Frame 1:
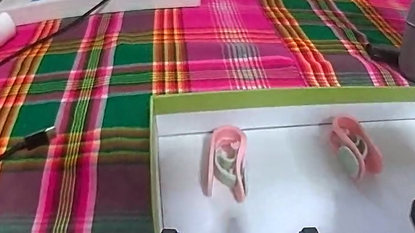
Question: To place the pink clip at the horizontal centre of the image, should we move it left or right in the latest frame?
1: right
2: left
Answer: 2

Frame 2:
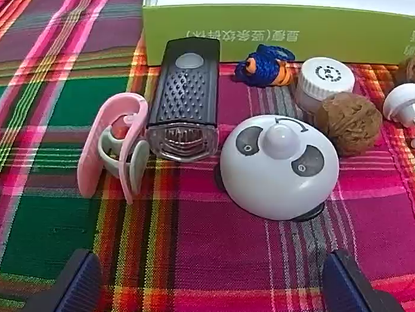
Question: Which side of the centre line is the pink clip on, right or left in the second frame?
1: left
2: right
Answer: 1

